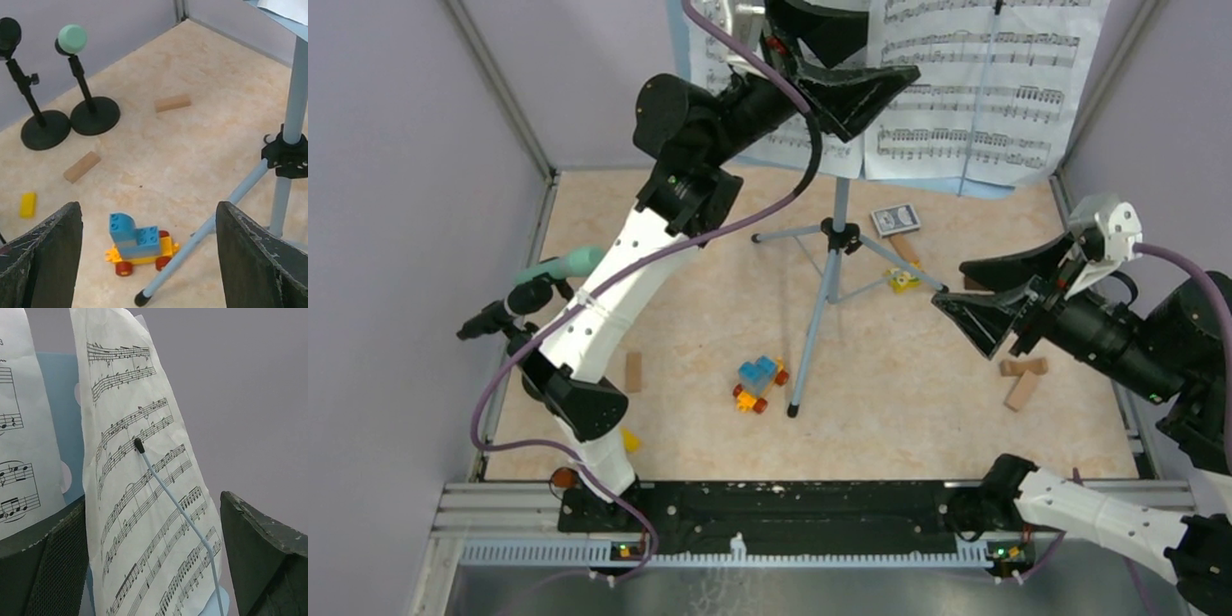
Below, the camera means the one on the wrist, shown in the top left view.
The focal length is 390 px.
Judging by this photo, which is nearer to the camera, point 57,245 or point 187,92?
point 57,245

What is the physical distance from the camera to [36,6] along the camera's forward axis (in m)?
0.853

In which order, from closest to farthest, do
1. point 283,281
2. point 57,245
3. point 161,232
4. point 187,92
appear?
1. point 283,281
2. point 57,245
3. point 161,232
4. point 187,92

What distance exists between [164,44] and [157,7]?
0.428 feet

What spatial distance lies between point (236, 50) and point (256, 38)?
57mm

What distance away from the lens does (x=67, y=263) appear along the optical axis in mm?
120

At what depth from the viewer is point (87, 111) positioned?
2.860 feet

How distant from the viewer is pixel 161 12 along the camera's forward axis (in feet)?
3.604

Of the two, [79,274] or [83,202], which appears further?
[83,202]

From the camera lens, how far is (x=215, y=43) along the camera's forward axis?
0.993 m

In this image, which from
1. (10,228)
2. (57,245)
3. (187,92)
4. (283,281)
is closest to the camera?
(283,281)

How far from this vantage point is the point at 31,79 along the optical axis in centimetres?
76.6

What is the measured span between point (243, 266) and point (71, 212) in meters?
0.057

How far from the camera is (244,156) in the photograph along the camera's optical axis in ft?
2.451

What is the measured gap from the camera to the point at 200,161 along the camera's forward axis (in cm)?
75.6

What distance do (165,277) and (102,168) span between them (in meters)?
0.297

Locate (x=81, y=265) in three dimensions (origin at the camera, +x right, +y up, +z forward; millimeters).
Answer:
(-120, -186, 650)

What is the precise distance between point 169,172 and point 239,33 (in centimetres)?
46.4

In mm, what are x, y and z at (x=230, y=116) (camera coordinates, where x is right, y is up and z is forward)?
(159, 78, 819)

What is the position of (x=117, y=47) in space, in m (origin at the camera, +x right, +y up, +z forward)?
(-0.098, 0.290, 1.065)

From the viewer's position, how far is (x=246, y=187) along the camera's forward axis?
45.7cm

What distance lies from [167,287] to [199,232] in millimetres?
151

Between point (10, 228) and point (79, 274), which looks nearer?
point (79, 274)
